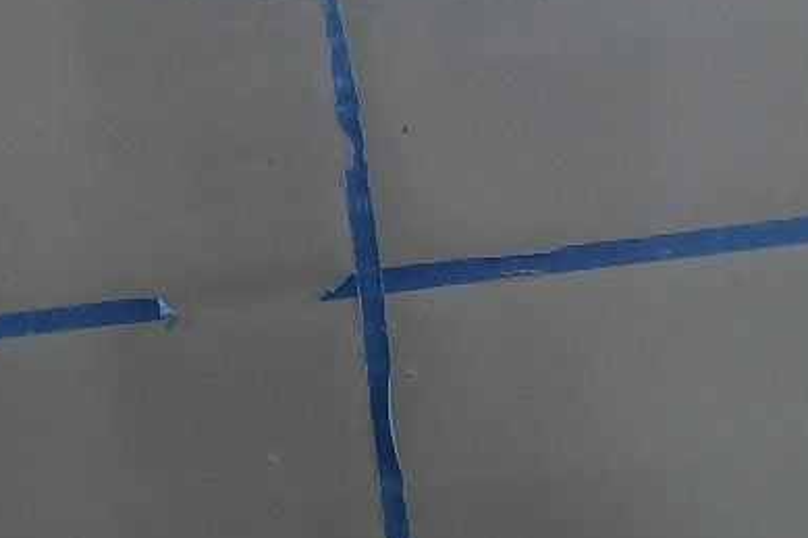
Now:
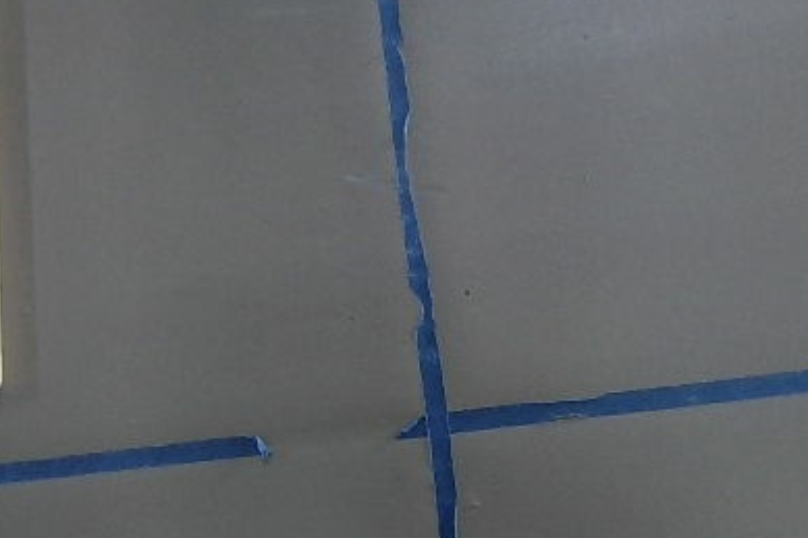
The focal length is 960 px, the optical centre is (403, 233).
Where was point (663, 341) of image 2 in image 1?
[632, 186]
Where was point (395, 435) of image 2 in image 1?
[320, 295]
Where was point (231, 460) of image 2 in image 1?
[129, 325]
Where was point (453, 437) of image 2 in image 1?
[387, 297]
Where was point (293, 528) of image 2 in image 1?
[202, 402]
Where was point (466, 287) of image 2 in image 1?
[403, 124]
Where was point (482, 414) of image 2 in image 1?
[421, 271]
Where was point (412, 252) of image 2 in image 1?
[340, 82]
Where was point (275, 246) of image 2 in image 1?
[177, 75]
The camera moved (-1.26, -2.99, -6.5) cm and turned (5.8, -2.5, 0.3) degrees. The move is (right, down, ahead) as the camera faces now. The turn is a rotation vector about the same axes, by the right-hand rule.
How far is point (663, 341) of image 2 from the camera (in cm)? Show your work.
Match in image 1: (632, 186)
Lens distortion: small
With the camera's turn undone = (632, 186) rotated by (-5.8, 2.5, -0.3) degrees = (677, 282)
Parallax in y = 282 - 341 = -59 px
Pixels from centre = 282 - 233 = 49 px
Depth = (focal length · move down - pixels from centre · move ahead) / parallax = (960 · (-2.99) - 49 · (-6.5)) / (-59) = (-2870.4 - (-318.5)) / (-59) = -2551.9 / (-59) = 43.3 cm
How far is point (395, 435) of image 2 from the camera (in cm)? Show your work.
Match in image 1: (320, 295)
Lens distortion: small
With the camera's turn undone = (320, 295) rotated by (-5.8, 2.5, -0.3) degrees = (362, 394)
Parallax in y = 394 - 435 = -41 px
Pixels from centre = 394 - 233 = 161 px
Depth = (focal length · move down - pixels from centre · move ahead) / parallax = (960 · (-2.99) - 161 · (-6.5)) / (-41) = (-2870.4 - (-1046.5)) / (-41) = -1823.9 / (-41) = 44.5 cm
